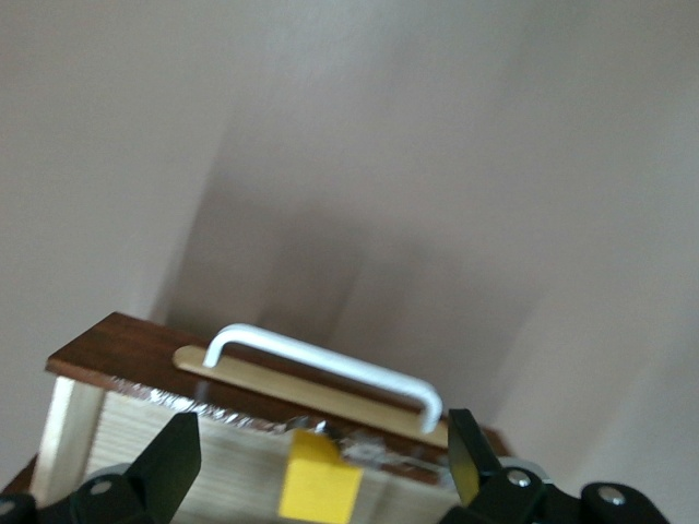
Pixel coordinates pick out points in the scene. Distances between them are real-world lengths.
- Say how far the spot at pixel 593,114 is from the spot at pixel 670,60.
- approximately 7.7 centimeters
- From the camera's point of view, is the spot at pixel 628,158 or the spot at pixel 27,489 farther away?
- the spot at pixel 628,158
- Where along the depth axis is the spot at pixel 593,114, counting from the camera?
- approximately 38.5 centimeters
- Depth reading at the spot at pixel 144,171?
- approximately 38.2 centimeters
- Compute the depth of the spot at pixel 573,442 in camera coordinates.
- approximately 48.7 centimeters
